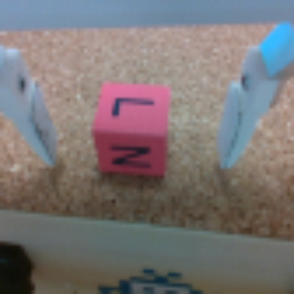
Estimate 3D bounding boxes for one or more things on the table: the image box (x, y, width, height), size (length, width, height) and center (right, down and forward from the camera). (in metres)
- pink letter cube: [94, 84, 78, 91], [0.036, 0.034, 0.036], [-0.006, -0.008, 0.194] m

